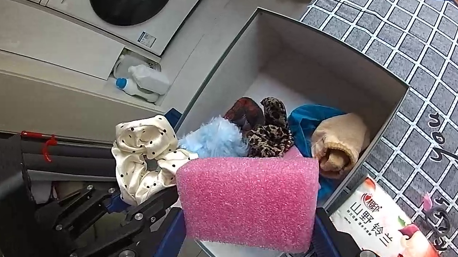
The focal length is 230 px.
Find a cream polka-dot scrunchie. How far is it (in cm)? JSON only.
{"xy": [150, 137], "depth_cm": 16.8}
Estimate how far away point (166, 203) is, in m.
0.177
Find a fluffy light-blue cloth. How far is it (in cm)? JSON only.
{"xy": [218, 137], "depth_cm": 24.6}
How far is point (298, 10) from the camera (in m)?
0.907
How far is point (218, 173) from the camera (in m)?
0.106
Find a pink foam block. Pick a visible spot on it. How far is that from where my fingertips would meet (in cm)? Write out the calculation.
Where the fingertips would meet: at (249, 214), depth ≈ 12.9 cm
Pink foam block: at (248, 202), depth ≈ 10.3 cm
Forward = object depth − fingertip depth = 10.3 − 12.9 = -2.6 cm
Right of the fingertips ≈ -0.1 cm
Down from the fingertips ≈ -1.3 cm
Straight-line distance = √(forward² + right² + down²) = √((-2.6)² + (-0.1)² + (-1.3)²) = 2.9 cm
